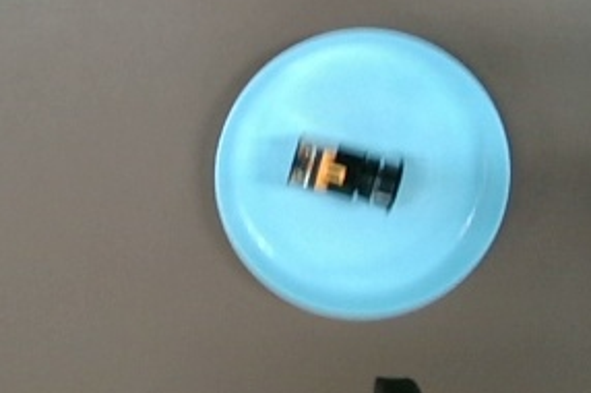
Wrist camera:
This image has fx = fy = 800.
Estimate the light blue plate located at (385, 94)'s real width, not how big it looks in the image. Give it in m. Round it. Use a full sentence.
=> The real-world width of the light blue plate located at (385, 94) is close to 0.19 m.
